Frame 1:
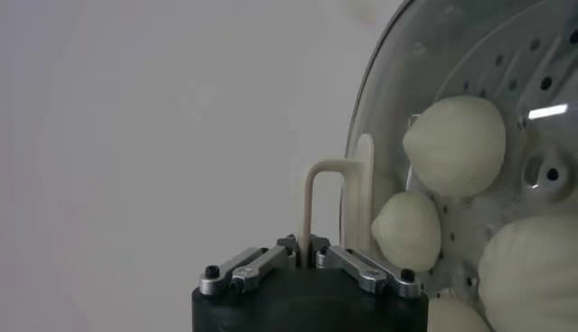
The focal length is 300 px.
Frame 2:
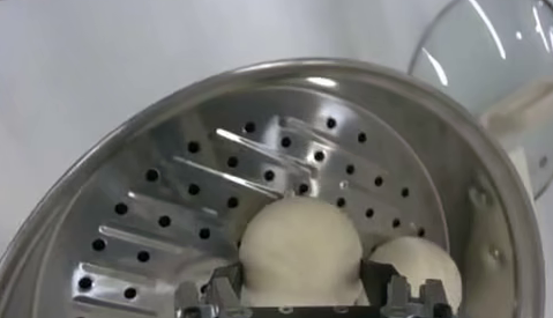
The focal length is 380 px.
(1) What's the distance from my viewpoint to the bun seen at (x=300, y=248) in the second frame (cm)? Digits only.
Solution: 21.6
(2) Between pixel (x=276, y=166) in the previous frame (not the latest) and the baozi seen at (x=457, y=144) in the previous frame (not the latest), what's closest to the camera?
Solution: baozi seen at (x=457, y=144) in the previous frame (not the latest)
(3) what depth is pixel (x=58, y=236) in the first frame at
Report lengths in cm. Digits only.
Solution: 49.3
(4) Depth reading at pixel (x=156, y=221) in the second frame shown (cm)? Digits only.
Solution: 22.0
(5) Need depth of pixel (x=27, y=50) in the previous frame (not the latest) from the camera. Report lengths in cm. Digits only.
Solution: 48.0
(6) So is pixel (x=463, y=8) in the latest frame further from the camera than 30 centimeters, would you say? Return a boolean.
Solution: true
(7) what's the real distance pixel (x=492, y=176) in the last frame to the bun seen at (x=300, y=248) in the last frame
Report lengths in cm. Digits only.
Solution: 12.1
